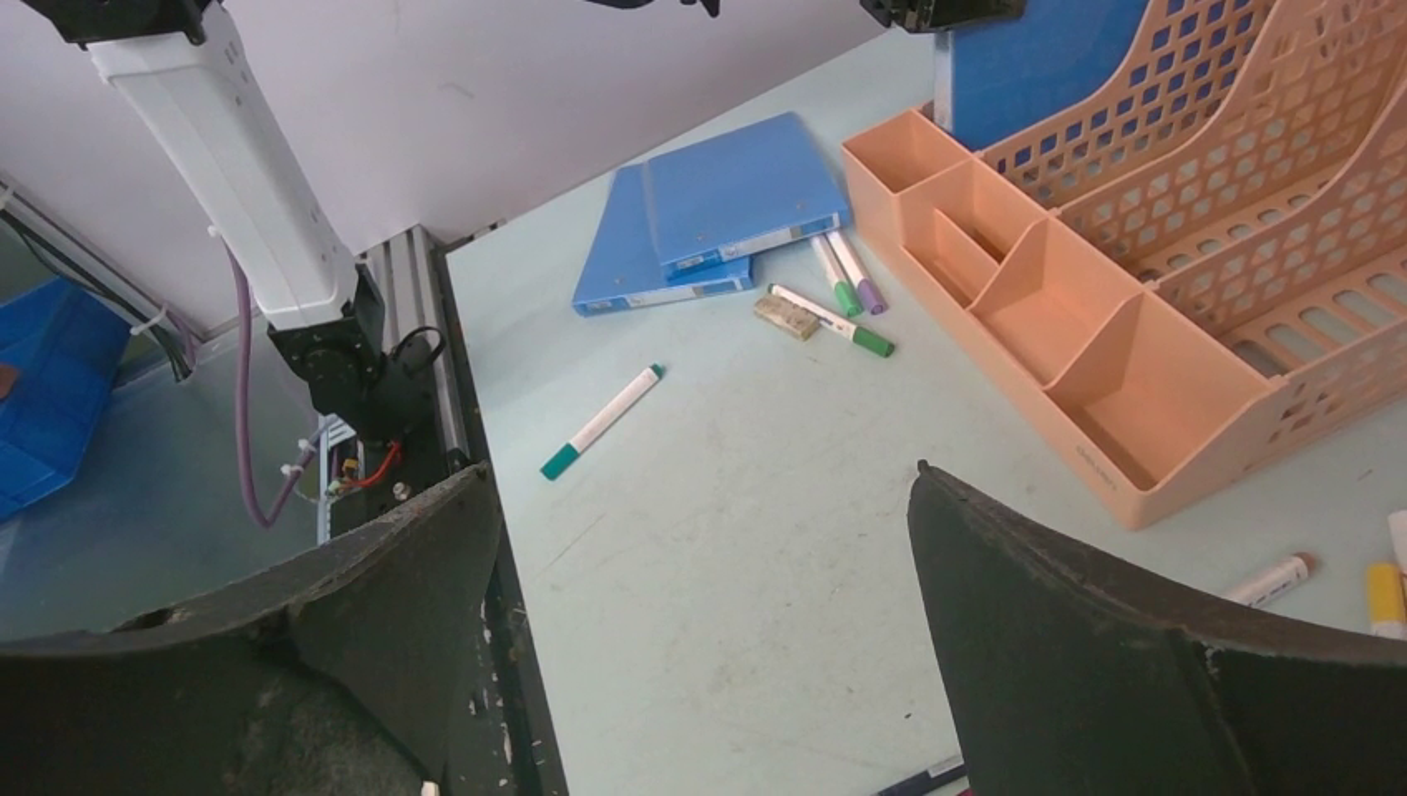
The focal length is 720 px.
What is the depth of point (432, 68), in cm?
73.2
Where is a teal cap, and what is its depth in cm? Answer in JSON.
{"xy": [559, 463], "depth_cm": 54.3}
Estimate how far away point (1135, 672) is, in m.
0.07
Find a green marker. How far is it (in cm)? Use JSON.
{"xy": [837, 281], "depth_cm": 56.9}
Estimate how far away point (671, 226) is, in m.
0.64
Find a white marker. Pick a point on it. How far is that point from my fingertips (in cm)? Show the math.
Where the fingertips would meet: at (701, 479), depth ≈ 14.9 cm
White marker: at (647, 380), depth ≈ 56.7 cm
Ahead = object depth - fingertip depth = 56.7 - 14.9 = 41.8 cm
Right of the fingertips ≈ -4.7 cm
Down from the fingertips ≈ -3.1 cm
Total distance = sqrt(ahead^2 + right^2 + down^2) = sqrt(41.8^2 + (-4.7)^2 + (-3.1)^2) = 42.2 cm
